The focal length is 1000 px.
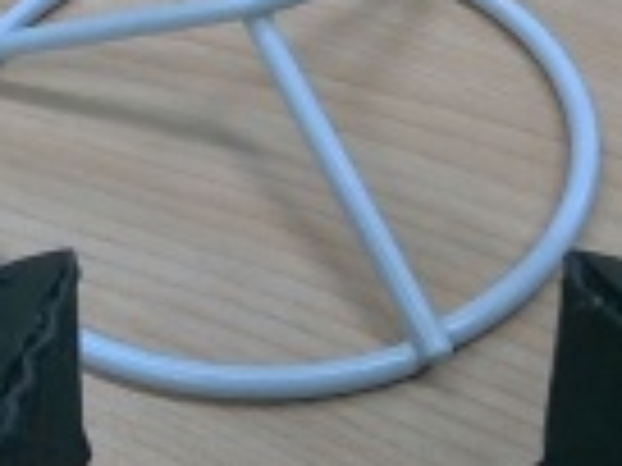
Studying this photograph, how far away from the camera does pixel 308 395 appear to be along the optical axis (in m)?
0.163

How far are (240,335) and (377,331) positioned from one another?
24mm

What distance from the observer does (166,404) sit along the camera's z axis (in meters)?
0.163

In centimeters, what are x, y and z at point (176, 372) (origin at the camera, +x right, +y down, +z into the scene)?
(-2.3, 2.3, 16.3)

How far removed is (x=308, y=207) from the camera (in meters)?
0.193

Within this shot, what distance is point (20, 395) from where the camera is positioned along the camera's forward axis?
7.6cm

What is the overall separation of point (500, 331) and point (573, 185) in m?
0.035

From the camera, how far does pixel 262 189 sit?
196 mm

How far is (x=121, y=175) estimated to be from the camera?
0.197 m

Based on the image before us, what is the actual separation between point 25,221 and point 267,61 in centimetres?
5.6

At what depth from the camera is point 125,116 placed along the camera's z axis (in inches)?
8.22

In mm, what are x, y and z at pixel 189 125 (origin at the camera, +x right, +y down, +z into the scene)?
(-26, -22, 207)

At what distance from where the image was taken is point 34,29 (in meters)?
0.210

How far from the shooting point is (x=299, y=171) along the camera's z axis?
0.199 meters

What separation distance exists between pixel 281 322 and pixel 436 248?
3.3cm

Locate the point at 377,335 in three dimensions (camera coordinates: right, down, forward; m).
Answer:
(0.011, 0.018, 0.174)

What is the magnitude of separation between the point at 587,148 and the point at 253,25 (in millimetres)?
69
